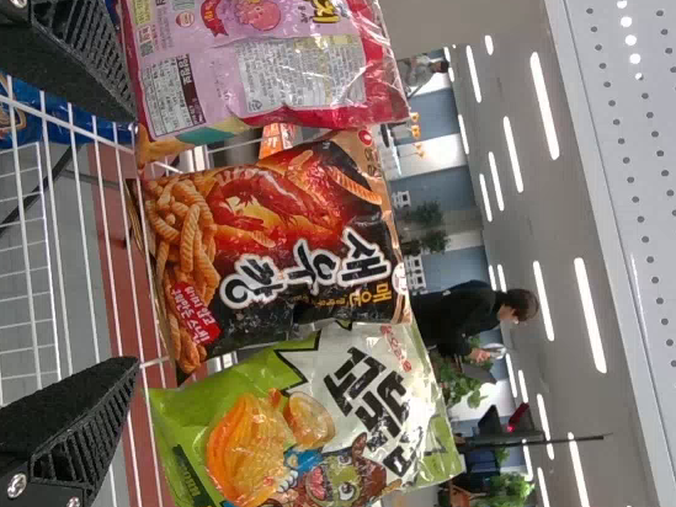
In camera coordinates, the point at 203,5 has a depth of 36.8 cm.
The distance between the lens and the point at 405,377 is 40.0 cm.
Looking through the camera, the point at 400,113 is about 39.4 cm away.
